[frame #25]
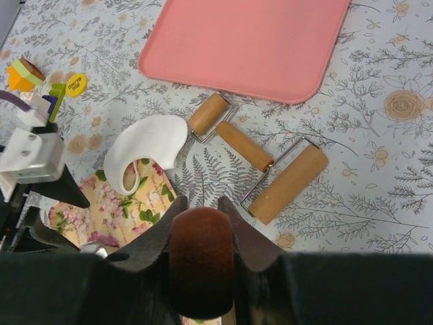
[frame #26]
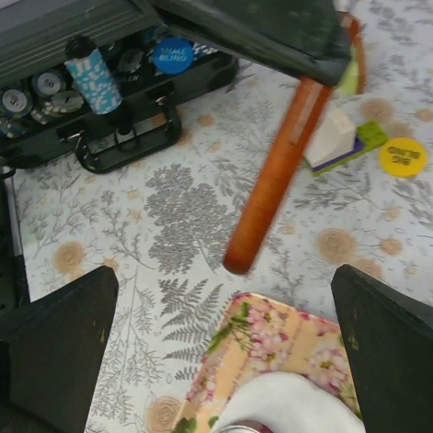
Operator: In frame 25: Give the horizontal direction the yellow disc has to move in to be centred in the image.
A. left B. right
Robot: B
